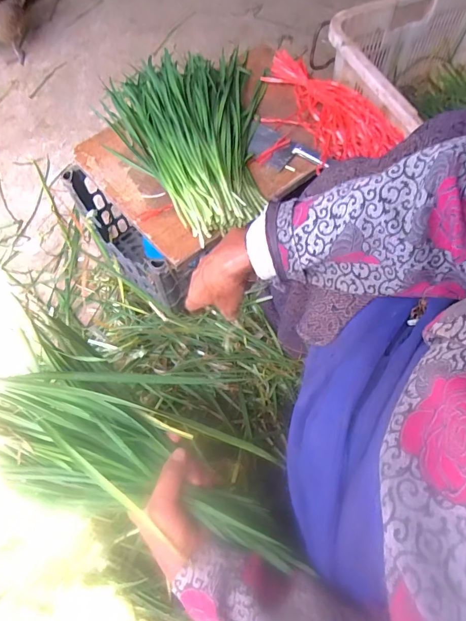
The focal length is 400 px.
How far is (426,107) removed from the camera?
3.262 feet

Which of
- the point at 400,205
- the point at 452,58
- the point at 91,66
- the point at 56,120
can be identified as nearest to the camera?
the point at 400,205

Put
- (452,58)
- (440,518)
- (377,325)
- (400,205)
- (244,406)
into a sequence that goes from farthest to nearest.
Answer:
(452,58), (244,406), (377,325), (400,205), (440,518)

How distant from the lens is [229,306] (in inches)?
18.62

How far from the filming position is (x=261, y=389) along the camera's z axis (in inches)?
29.56

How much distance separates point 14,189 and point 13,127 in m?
0.274

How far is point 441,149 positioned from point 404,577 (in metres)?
0.309

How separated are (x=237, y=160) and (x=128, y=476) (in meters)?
0.538

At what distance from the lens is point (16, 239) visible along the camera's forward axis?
1060 millimetres

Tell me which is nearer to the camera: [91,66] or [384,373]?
[384,373]

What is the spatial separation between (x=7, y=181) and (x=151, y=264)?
769 mm

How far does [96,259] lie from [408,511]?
955mm

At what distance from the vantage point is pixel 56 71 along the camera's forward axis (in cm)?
139.8

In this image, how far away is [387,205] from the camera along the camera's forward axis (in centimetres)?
34.4

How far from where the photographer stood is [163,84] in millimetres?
764

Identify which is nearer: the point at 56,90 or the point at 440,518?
the point at 440,518

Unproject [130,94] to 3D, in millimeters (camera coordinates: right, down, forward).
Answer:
(-213, -450, 819)

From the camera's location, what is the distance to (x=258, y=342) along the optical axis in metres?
0.790

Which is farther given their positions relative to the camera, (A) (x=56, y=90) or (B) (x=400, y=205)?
(A) (x=56, y=90)

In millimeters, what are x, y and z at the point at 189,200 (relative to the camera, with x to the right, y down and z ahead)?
(-72, -183, 657)

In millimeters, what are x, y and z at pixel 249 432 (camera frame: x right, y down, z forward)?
(29, 205, 675)

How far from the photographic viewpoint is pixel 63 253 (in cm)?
103.0

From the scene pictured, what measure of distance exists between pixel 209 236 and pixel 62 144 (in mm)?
834
